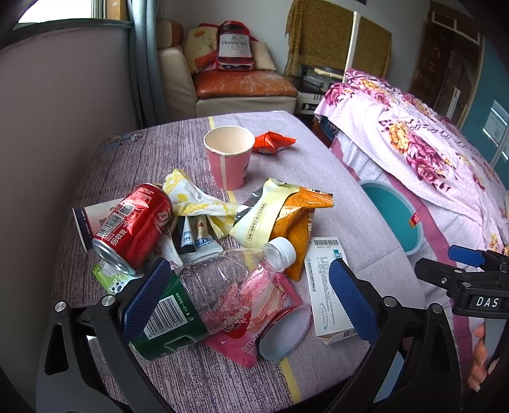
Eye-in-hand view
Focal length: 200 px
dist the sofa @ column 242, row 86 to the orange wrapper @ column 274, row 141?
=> Around 86.6 centimeters.
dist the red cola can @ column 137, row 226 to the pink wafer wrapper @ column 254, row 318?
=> Around 14.3 centimeters.
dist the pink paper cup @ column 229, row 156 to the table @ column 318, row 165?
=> Around 21.4 centimeters.
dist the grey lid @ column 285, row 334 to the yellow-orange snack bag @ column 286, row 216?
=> Around 12.4 centimeters.
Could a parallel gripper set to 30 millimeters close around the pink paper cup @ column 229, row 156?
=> no
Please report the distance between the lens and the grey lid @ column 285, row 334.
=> 16.6 centimeters from the camera.
